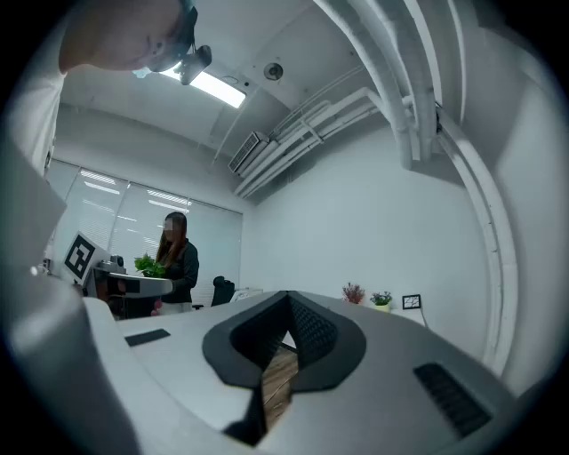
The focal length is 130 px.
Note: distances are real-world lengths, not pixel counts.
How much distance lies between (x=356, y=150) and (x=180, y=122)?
2826mm

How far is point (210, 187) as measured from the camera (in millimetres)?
2301

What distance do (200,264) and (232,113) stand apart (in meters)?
2.46

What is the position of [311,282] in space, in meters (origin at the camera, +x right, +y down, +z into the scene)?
(0.287, 0.668, 1.514)

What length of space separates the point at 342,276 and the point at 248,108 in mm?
2596

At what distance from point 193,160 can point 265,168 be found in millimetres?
1463

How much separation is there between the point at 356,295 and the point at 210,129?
3.12m

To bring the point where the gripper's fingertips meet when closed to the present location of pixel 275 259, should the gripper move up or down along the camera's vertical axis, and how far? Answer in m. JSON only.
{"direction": "down", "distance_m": 0.483}

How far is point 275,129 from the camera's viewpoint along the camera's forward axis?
1.76 meters

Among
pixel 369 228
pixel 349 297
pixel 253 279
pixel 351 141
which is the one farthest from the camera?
pixel 253 279

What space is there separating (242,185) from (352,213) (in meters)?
1.96

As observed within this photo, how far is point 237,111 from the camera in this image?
164.6 cm

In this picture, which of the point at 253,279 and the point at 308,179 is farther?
the point at 253,279

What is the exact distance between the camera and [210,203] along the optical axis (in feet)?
7.34

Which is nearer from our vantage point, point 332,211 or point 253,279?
point 332,211

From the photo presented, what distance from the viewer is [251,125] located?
1.91 metres

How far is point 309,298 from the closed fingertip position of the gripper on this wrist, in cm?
2.7

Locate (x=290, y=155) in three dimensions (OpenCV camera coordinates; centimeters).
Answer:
(4.1, -100.1, 177.8)

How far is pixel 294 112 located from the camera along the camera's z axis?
1497 millimetres

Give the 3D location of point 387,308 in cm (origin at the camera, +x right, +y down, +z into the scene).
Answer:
(76.9, 64.1, 80.1)

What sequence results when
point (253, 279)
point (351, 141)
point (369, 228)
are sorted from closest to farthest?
point (369, 228)
point (351, 141)
point (253, 279)

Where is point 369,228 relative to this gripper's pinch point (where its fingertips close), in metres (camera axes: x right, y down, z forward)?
(0.792, -0.024, 1.070)

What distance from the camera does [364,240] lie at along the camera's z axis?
118.5cm

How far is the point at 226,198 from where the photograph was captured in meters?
2.49

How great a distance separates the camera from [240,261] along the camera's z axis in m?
2.41

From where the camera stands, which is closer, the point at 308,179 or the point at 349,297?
the point at 349,297

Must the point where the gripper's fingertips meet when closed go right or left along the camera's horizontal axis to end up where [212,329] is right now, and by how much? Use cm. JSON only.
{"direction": "left", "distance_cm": 2.7}
